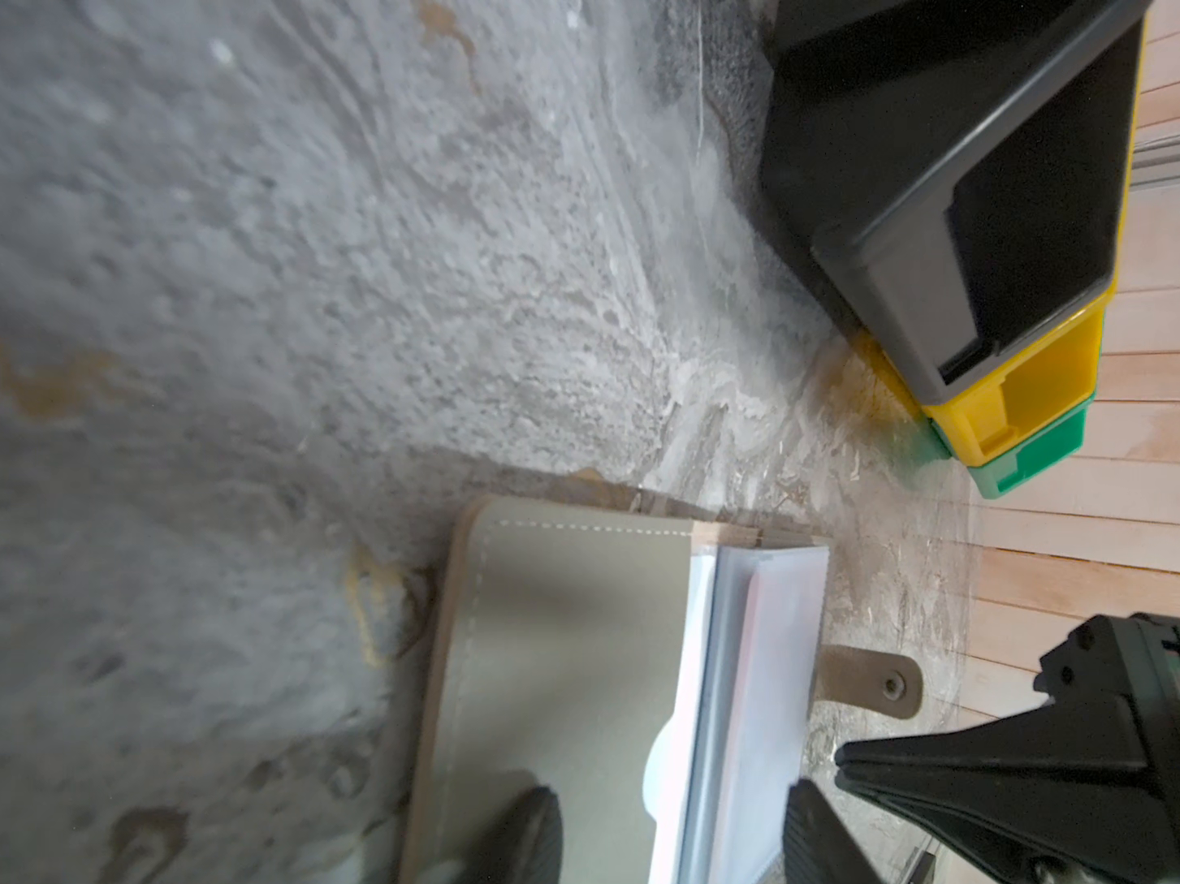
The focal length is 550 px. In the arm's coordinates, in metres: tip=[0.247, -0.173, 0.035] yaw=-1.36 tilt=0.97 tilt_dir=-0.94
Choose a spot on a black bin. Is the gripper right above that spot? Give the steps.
Black bin: at (948, 113)
Spot straight below the gripper: (591, 782)
Gap right in the picture ≈ 0.061 m
Gap up in the picture ≈ 0.122 m
Picture right, in the arm's axes = (cos(yaw), sin(yaw)) = (cos(-1.36), sin(-1.36)) = (0.209, -0.978)
Picture up, in the arm's axes = (-sin(yaw), cos(yaw)) = (0.978, 0.209)
Move = gap right × picture right + gap up × picture up = 0.061 × (0.209, -0.978) + 0.122 × (0.978, 0.209) = (0.132, -0.034) m
New position = tip + move = (0.247, -0.173) + (0.132, -0.034) = (0.379, -0.207) m
Length of the move = √(0.132² + (-0.034)²) = 0.136 m
Lined up (within 0.02 m)? 0.136 ≥ 0.02, so no
